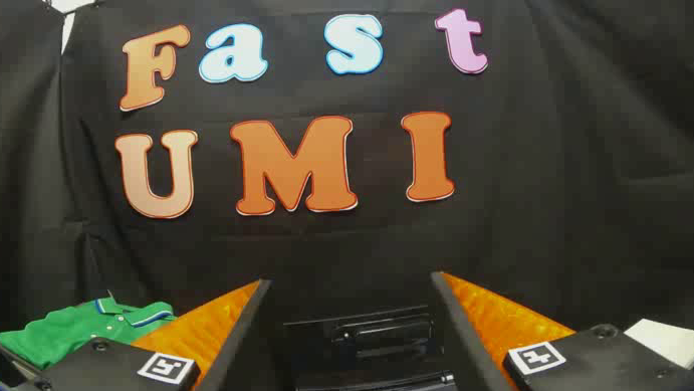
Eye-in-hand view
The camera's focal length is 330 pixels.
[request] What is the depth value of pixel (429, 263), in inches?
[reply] 41.8 inches
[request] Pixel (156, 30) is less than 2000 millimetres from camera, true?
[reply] yes
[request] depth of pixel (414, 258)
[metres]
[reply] 1.056 metres
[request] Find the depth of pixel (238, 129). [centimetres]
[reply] 100.0 centimetres
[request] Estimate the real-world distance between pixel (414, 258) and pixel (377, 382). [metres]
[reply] 0.554 metres
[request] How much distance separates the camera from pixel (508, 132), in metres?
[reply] 1.077 metres
